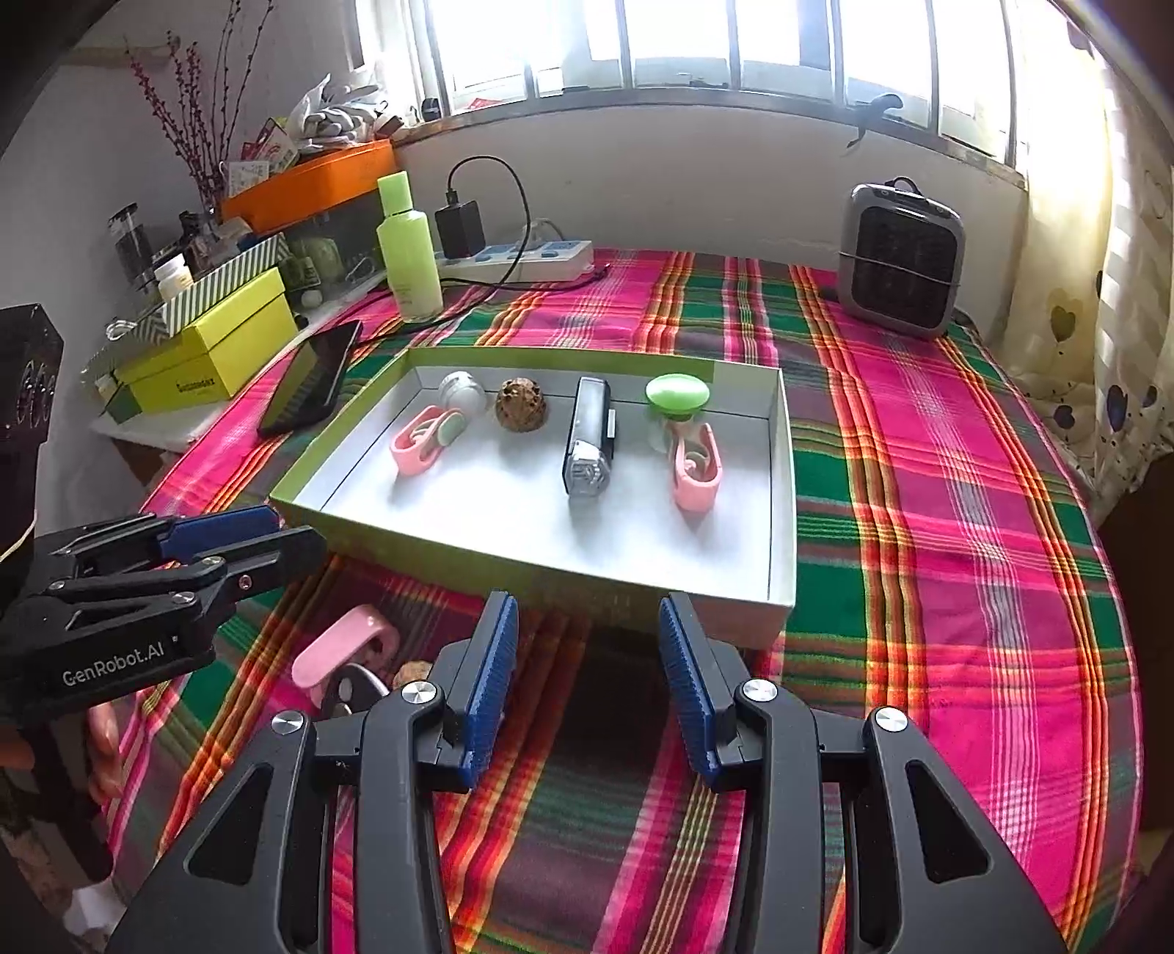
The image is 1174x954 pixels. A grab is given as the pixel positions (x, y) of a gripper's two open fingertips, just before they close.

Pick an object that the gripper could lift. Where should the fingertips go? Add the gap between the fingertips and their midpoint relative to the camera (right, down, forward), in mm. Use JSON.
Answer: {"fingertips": [[413, 414], [468, 462]], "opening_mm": 72, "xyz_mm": [-87, -34, 259]}

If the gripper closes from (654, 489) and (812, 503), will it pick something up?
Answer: No

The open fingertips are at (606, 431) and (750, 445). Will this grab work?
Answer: Yes

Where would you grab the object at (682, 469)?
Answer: [[644, 461], [730, 452]]

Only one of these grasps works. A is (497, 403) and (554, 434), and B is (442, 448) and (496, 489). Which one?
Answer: A

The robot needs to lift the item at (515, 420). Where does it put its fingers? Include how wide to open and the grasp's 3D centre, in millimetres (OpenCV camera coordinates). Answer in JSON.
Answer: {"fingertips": [[481, 429], [564, 409]], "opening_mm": 50, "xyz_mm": [-35, -43, 260]}

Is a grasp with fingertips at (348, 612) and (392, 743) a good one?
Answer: Yes

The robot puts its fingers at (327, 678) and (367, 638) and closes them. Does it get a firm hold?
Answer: No

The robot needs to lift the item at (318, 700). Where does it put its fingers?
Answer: [[292, 701], [418, 661]]

